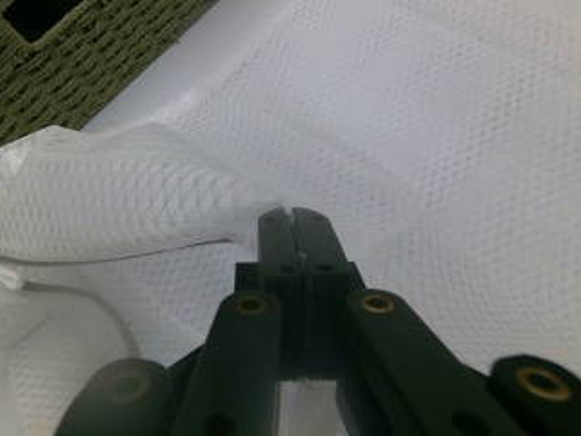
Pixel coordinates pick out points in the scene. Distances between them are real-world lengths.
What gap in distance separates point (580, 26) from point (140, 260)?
0.323 metres

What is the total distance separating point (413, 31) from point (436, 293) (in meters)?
0.190

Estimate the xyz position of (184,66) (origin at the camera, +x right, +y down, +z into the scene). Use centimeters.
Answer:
(-9.0, -12.9, 32.7)

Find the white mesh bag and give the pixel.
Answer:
(460,137)

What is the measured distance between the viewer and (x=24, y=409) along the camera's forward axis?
0.236 meters

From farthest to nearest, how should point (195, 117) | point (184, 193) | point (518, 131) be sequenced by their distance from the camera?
point (195, 117)
point (518, 131)
point (184, 193)

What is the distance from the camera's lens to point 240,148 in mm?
284

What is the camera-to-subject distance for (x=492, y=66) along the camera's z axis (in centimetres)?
27.2

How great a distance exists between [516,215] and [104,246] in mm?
218

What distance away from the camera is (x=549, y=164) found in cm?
24.1

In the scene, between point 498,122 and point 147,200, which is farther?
point 498,122

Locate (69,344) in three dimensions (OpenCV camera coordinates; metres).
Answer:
(-0.143, 0.082, 0.243)

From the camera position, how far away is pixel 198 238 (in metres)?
0.143

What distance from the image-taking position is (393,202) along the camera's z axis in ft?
0.817

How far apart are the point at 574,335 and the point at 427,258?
7.6 cm

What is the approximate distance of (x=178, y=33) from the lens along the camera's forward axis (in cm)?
33.8

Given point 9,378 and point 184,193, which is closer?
point 184,193

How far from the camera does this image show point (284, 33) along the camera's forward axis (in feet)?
1.043
